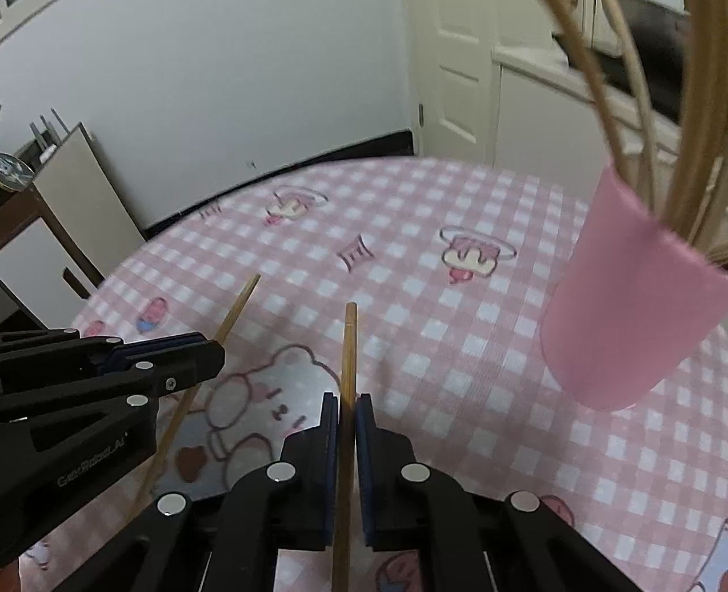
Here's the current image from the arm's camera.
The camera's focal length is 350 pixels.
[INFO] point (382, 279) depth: 22.2 cm.
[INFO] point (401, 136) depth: 164.0 cm.
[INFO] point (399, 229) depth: 25.1 cm.
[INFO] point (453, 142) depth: 139.2 cm.
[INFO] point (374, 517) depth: 6.4 cm.
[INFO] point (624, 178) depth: 9.6 cm.
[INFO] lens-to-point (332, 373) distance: 18.4 cm.
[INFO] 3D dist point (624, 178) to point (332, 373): 16.4 cm.
